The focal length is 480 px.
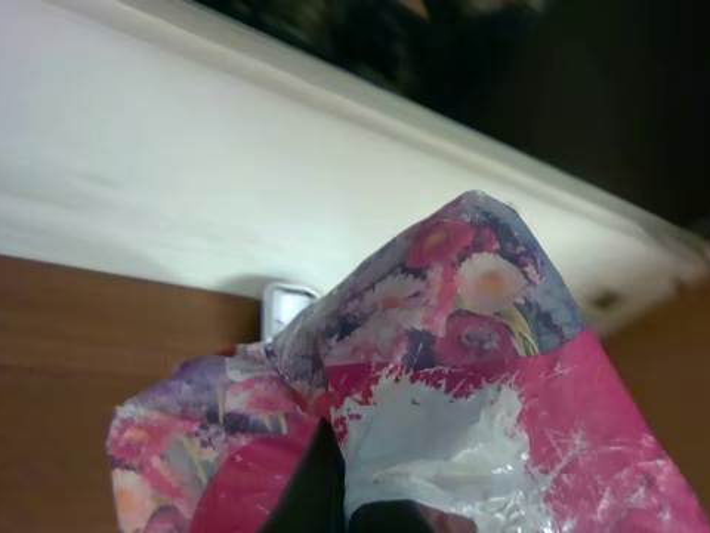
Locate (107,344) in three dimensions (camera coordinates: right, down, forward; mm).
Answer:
(-325, 102, 621)

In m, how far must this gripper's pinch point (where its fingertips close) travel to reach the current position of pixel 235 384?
0.026

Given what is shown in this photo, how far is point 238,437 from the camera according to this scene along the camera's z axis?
10.0 cm

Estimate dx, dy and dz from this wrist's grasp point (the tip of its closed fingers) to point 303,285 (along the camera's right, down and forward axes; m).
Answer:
(-0.081, -0.004, 0.689)

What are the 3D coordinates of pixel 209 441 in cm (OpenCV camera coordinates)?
(-3.1, 3.8, 10.2)

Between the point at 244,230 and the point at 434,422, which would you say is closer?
the point at 434,422

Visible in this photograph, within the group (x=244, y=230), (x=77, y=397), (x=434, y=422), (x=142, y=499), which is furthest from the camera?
(x=244, y=230)

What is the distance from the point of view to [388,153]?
1.934 ft

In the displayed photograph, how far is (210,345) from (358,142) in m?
0.364

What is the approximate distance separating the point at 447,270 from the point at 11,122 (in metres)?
0.549

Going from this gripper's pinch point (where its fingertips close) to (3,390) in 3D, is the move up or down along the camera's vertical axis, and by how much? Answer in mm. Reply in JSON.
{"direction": "down", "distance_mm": 105}

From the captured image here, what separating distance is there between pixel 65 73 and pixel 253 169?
0.210 metres

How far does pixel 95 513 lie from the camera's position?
508mm

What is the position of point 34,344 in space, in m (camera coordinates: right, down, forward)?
(-0.391, 0.095, 0.575)

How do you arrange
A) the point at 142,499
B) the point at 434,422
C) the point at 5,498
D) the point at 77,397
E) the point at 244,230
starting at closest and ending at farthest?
the point at 434,422, the point at 142,499, the point at 5,498, the point at 77,397, the point at 244,230

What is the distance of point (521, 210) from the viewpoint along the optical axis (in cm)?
72.3

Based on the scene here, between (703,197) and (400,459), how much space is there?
3.488ft

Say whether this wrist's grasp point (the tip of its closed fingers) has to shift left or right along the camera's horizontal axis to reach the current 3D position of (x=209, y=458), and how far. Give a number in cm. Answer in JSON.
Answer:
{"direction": "left", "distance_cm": 2.9}

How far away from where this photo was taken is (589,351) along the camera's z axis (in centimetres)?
9.2

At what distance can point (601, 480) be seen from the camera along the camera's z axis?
86 millimetres

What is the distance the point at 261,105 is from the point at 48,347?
15.52 inches

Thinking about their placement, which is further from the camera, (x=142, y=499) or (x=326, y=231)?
(x=326, y=231)

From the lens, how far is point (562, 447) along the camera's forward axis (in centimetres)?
8.6

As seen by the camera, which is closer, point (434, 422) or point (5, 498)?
point (434, 422)

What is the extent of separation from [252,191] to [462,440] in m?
0.557

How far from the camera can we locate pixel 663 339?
1.019 metres

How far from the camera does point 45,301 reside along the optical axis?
61.1 centimetres
